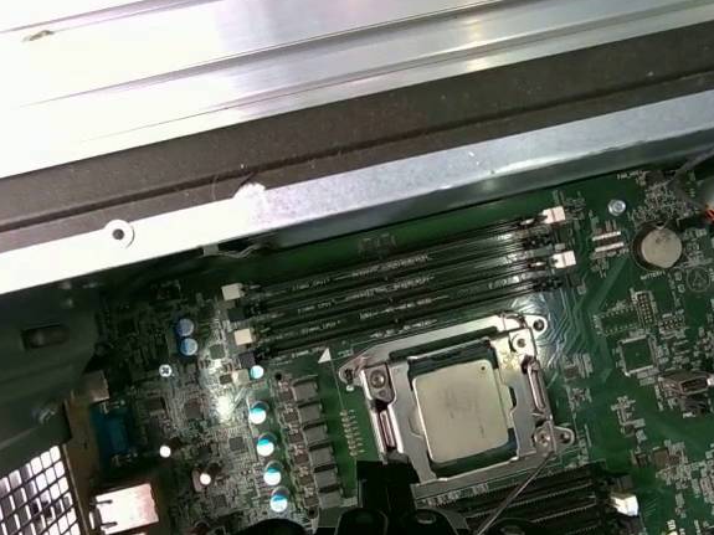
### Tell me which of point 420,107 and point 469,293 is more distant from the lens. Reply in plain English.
That's point 469,293.

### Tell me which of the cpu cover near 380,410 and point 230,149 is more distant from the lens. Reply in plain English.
That's the cpu cover near 380,410.

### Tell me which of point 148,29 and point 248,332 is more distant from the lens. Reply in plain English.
That's point 148,29.

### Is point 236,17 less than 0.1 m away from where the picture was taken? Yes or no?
no

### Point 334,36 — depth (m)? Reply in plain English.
Approximately 0.261 m.

